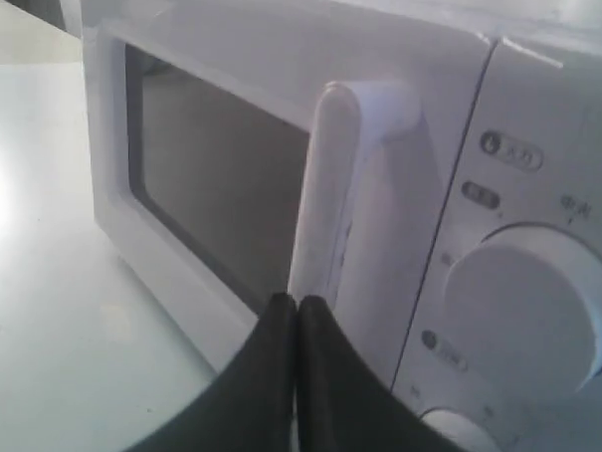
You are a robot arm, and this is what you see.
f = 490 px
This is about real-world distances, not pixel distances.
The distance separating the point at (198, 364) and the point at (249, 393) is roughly 0.294 m.
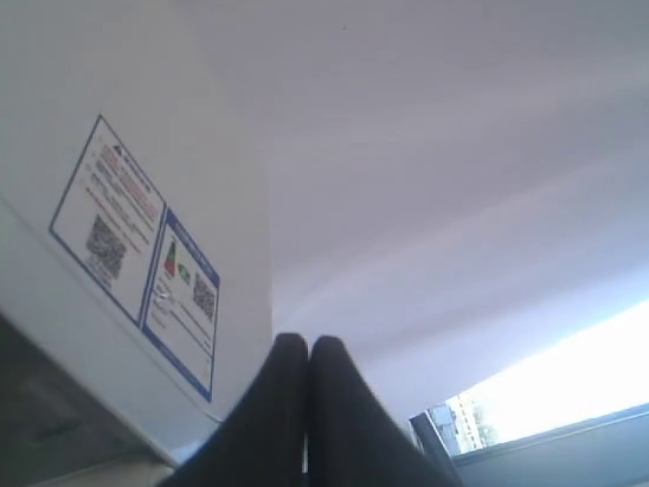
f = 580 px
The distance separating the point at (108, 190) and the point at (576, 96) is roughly 0.519 m.
